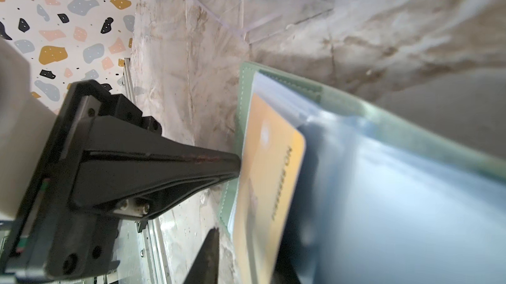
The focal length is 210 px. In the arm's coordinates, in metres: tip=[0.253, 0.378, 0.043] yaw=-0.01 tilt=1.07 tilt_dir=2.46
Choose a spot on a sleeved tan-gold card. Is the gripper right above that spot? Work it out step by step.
Sleeved tan-gold card: pixel (258, 173)
Spot straight below the gripper: (247, 236)
Offset right in the picture ≈ 0.008 m
Offset up in the picture ≈ 0.027 m
Picture right, in the arm's axes = (cos(yaw), sin(yaw)) = (cos(-0.01), sin(-0.01)) = (1.000, -0.010)
Picture up, in the arm's axes = (-sin(yaw), cos(yaw)) = (0.010, 1.000)
Move = offset right * picture right + offset up * picture up = 0.008 * (1.000, -0.010) + 0.027 * (0.010, 1.000) = (0.008, 0.027) m
Target = tip + move = (0.253, 0.378) + (0.008, 0.027) = (0.261, 0.405) m
Distance to move = sqrt(0.008^2 + 0.027^2) = 0.028 m
Lined up (within 0.02 m)? 0.028 >= 0.02, so no
